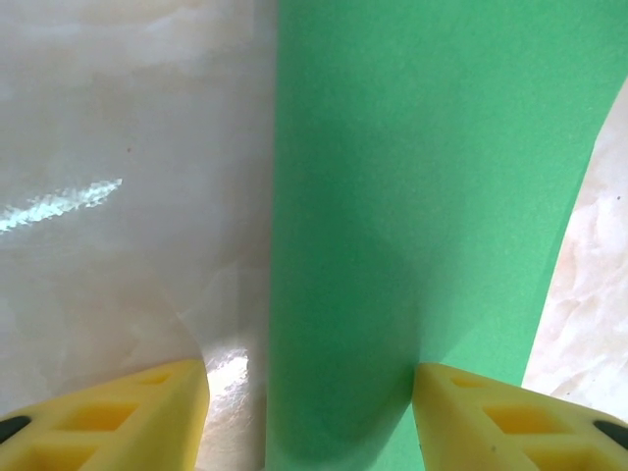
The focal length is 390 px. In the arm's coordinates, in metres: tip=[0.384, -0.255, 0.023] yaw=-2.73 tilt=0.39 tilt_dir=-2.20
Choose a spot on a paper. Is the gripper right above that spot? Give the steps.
Paper: pixel (422, 177)
Where the gripper would land: (306, 372)
Offset right in the picture ≈ 0.028 m
Offset up in the picture ≈ 0.048 m
Picture right, in the arm's axes = (cos(yaw), sin(yaw)) = (cos(-2.73), sin(-2.73)) = (-0.916, -0.400)
Picture up, in the arm's axes = (-sin(yaw), cos(yaw)) = (0.400, -0.916)
Move = offset right × picture right + offset up × picture up = 0.028 × (-0.916, -0.400) + 0.048 × (0.400, -0.916) = (-0.006, -0.055) m
Goal = tip + move = (0.384, -0.255) + (-0.006, -0.055) = (0.378, -0.310) m
Distance to move = √((-0.006)² + (-0.055)²) = 0.055 m
Lined up (within 0.02 m)? 0.055 ≥ 0.02, so no
